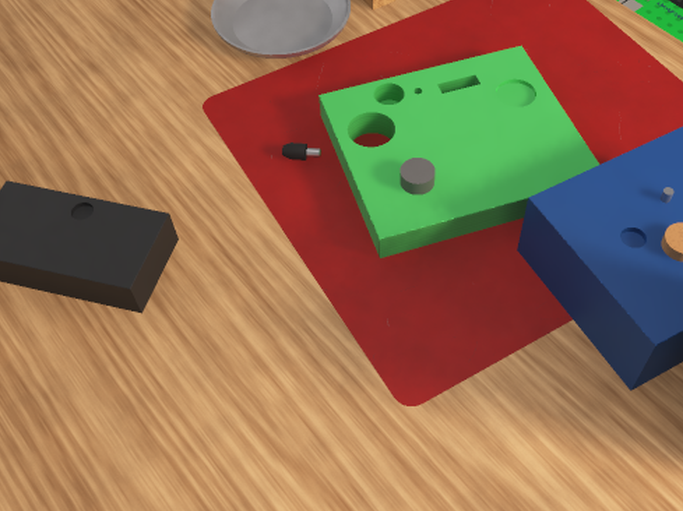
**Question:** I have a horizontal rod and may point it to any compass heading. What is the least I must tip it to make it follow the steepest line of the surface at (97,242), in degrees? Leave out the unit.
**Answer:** 0

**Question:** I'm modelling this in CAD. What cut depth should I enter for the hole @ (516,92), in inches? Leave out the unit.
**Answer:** 0.2

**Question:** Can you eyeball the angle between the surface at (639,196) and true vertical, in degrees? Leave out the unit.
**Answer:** 90

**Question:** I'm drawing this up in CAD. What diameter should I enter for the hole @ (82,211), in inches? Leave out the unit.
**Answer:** 0.7

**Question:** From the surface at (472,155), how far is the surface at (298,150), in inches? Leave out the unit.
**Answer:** 6.2

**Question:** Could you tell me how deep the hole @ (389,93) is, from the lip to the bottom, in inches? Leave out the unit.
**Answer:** 0.8

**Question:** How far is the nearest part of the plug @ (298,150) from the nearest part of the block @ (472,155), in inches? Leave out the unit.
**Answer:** 0.5

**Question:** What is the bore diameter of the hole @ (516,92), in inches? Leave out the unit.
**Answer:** 1.5

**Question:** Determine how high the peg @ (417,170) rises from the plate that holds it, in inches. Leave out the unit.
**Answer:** 0.6

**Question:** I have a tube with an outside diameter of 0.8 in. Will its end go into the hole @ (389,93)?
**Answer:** Yes.

